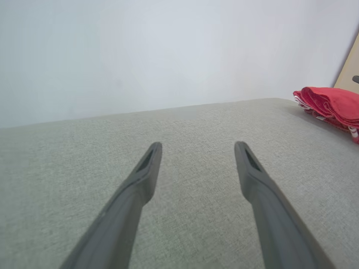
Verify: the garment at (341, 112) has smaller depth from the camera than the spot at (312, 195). No.
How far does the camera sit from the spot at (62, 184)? 15 cm.
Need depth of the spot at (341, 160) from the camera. 23 cm.
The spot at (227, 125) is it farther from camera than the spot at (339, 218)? Yes.
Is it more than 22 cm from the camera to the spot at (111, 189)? No.
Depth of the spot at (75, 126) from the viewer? 25 cm.
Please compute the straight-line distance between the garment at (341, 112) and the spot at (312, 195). 24 cm.
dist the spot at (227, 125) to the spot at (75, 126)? 22 cm.
